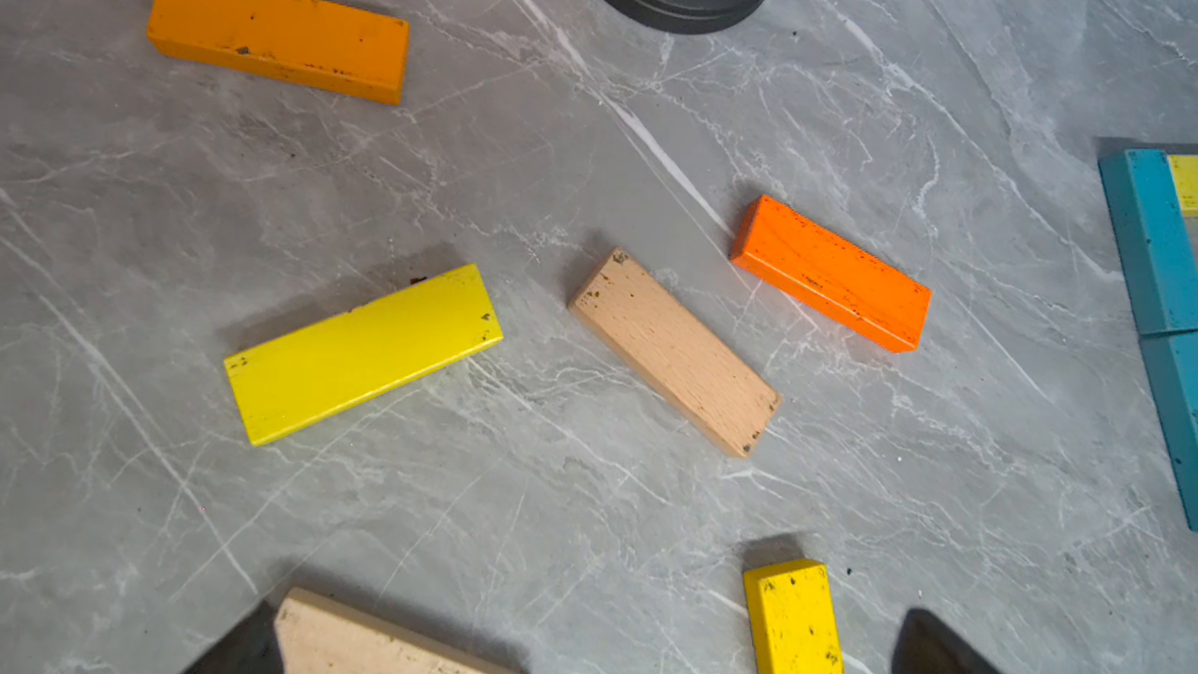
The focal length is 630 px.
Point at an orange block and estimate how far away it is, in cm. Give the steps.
Position in the image: (791, 250)
Edge pixels: (741, 224), (922, 326)
Span in pixels = √((922 − 741)² + (326 − 224)²) = 208 px
Actual span ≈ 9.2 cm
Distance from the camera = focal length × actual span ÷ span in pixels = 630 × 9.2 ÷ 208 = 27.9 cm
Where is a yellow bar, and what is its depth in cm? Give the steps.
Position in the image: (391, 340)
Edge pixels: (347, 312), (380, 394)
Span in pixels = √((380 − 347)² + (394 − 312)²) = 88 px
Actual span ≈ 2.9 cm
Distance from the camera = focal length × actual span ÷ span in pixels = 630 × 2.9 ÷ 88 = 20.8 cm
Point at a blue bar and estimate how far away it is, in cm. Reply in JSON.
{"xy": [1133, 172], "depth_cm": 32.7}
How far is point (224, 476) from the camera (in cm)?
21.4
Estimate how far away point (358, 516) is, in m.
0.22
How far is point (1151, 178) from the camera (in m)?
0.33
